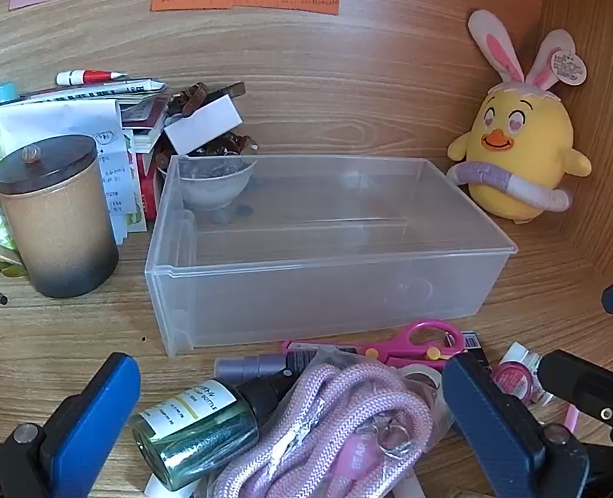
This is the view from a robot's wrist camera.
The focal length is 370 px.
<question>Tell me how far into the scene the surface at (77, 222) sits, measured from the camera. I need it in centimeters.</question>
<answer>About 22.9 cm.</answer>
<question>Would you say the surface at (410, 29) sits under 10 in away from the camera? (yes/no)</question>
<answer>No.</answer>
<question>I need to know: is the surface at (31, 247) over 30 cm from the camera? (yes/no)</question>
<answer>No.</answer>
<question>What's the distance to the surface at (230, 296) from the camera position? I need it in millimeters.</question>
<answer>About 210 mm.</answer>
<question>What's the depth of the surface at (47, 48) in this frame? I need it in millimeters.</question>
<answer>About 290 mm.</answer>
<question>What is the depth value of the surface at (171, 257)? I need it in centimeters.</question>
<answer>About 22.2 cm.</answer>
